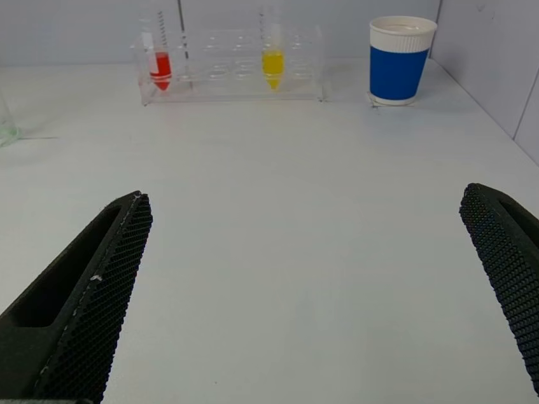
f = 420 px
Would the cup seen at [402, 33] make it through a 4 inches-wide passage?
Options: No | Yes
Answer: Yes
